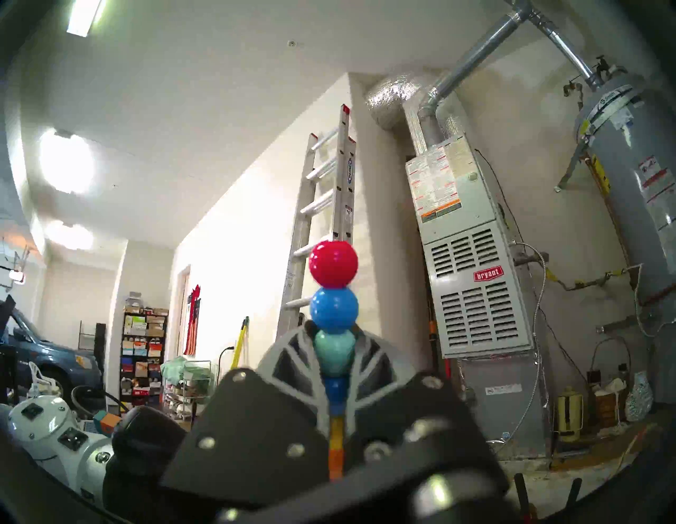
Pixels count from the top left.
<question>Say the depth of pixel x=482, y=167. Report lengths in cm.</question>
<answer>113 centimetres.</answer>
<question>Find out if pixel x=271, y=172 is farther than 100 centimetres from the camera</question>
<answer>Yes.</answer>
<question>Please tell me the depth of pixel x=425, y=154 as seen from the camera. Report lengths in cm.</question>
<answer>131 centimetres.</answer>
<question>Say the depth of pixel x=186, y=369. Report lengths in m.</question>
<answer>2.33 metres.</answer>
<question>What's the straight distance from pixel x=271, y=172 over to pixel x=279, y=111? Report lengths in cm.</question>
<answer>57 centimetres.</answer>
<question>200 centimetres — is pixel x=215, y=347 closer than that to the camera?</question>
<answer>No.</answer>
